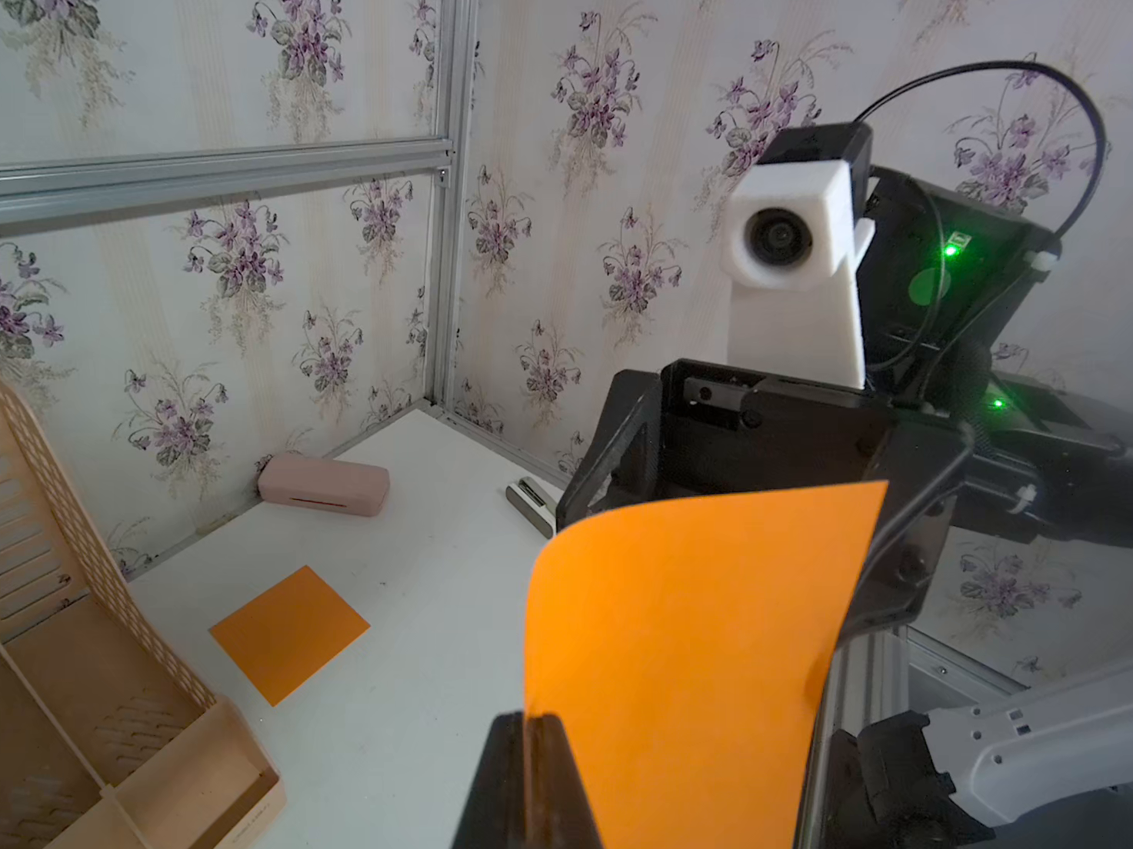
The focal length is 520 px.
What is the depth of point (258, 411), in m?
0.690
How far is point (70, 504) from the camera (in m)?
0.423
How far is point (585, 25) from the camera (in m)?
0.637
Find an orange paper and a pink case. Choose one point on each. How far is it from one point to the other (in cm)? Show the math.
Orange paper: at (298, 626), depth: about 57.2 cm
Pink case: at (329, 484), depth: about 70.8 cm
Difference across the image: about 13.8 cm
Depth difference = 70.8 - 57.2 = 13.6 cm
Distance = sqrt(difference across the image^2 + depth difference^2) = sqrt(13.8^2 + 13.6^2) = 19.4 cm
